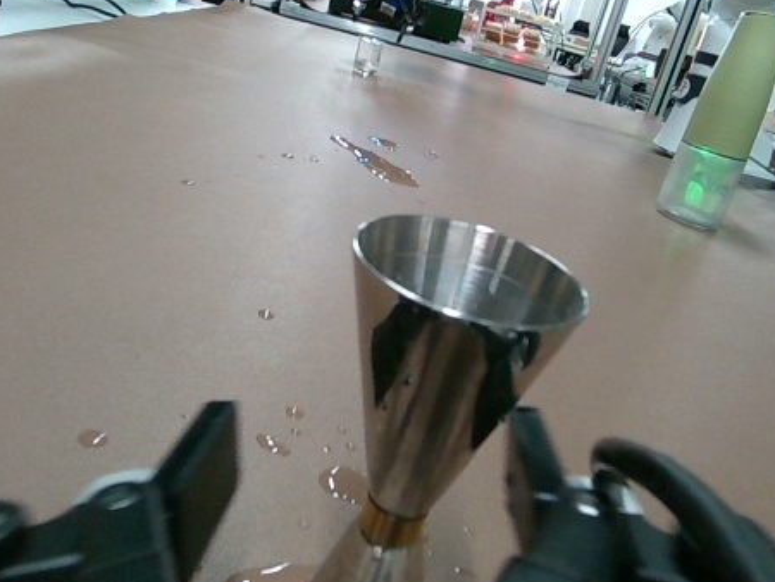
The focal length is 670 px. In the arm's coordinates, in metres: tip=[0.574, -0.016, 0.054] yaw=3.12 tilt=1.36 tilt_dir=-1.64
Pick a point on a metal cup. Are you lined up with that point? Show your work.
Metal cup: pixel (465, 359)
Spot straight below the gripper: (371, 454)
Error right in the image ≈ 0.011 m
Error up in the image ≈ -0.020 m (measured in the arm's xy plane; from this camera angle, the point appears above the landing spot)
Image right, in the arm's axes = (cos(yaw), sin(yaw)) = (cos(3.12), sin(3.12)) = (-1.000, 0.022)
Image up, in the arm's axes = (-sin(yaw), cos(yaw)) = (-0.022, -1.000)
Move = error right × image right + error up × image up = 0.011 × (-1.000, 0.022) + (-0.020) × (-0.022, -1.000) = (-0.011, 0.020) m
Goal = tip + move = (0.574, -0.016) + (-0.011, 0.020) = (0.563, 0.004) m
Distance to move = √((-0.011)² + 0.020²) = 0.023 m
Lined up (within 0.02 m)? 0.023 ≥ 0.02, so no
